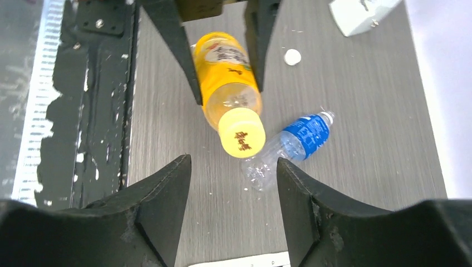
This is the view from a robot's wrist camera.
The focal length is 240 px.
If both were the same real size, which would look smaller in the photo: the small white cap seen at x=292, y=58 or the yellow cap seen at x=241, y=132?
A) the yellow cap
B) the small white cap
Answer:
B
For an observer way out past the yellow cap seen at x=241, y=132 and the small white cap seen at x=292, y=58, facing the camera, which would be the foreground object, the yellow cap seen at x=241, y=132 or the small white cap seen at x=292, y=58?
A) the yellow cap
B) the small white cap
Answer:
B
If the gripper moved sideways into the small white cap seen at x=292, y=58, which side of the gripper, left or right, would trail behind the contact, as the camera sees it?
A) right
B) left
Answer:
B
